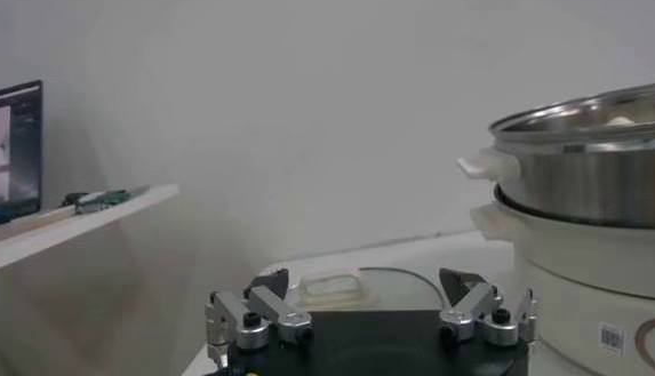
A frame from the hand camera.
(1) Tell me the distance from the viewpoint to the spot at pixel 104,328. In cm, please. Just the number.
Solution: 89.8
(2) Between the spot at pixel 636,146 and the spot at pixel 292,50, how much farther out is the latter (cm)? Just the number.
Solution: 44.5
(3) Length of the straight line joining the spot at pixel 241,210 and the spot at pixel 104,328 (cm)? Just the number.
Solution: 46.7
